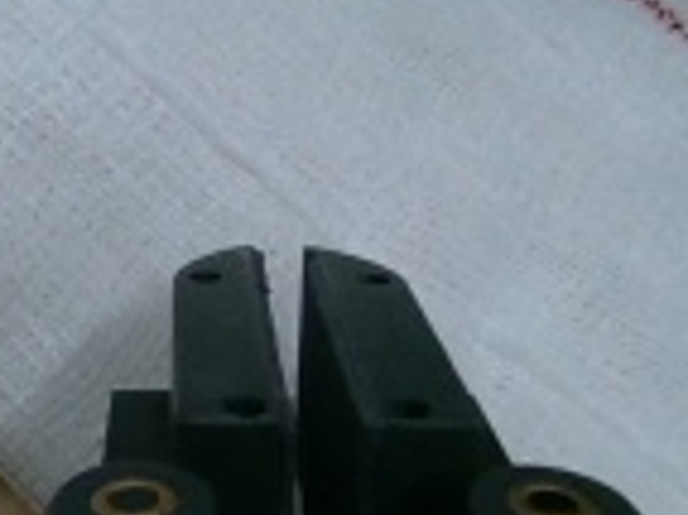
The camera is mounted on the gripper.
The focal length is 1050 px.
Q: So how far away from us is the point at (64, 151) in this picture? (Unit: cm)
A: Approx. 11.3 centimeters.
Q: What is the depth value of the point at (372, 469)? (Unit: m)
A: Approx. 0.072 meters.
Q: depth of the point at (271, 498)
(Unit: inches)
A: Approx. 2.8 inches.
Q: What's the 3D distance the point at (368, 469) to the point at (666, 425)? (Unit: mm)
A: Approx. 53 millimeters.
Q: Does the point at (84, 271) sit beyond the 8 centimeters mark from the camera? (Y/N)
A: Y.
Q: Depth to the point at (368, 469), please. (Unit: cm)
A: Approx. 7.2 centimeters.
